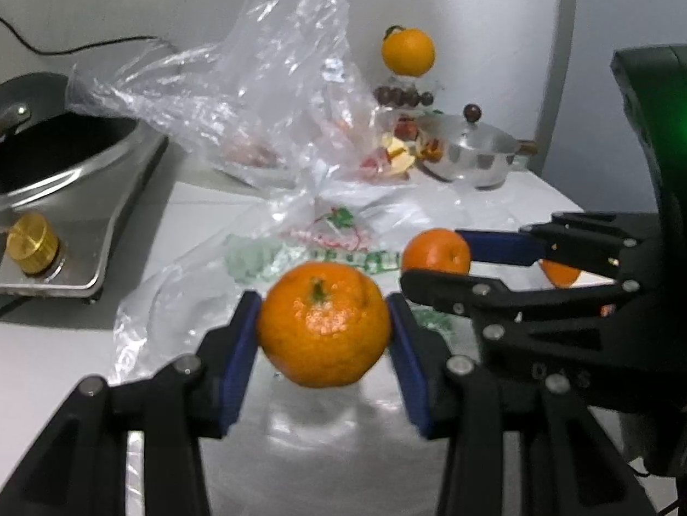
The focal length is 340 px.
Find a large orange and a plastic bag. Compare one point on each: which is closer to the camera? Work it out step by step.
Large orange: at (324, 322), depth ≈ 9.1 cm
Plastic bag: at (276, 106), depth ≈ 33.5 cm
Depths: 9.1 < 33.5
Closer to the camera: large orange
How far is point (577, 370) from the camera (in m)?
0.066
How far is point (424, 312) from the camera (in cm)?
25.2
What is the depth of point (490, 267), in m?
0.273
